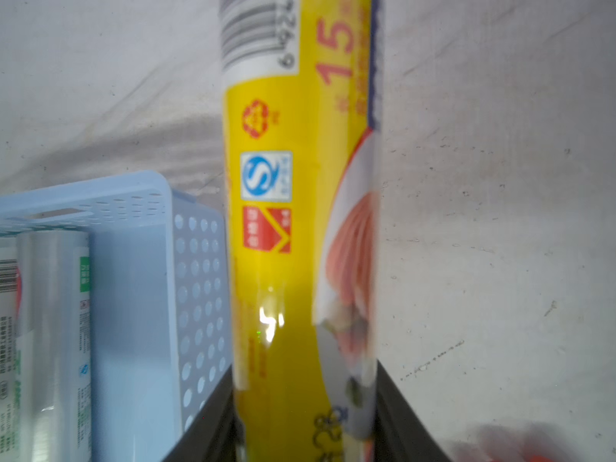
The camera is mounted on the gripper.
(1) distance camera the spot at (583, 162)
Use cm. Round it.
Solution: 19 centimeters
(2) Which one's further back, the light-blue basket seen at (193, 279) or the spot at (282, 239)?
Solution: The light-blue basket seen at (193, 279)
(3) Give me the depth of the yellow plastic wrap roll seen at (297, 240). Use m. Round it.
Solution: 0.06 meters
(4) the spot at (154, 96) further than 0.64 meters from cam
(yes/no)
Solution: No
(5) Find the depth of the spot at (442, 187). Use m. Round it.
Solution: 0.20 meters
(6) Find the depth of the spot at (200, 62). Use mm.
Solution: 248 millimeters
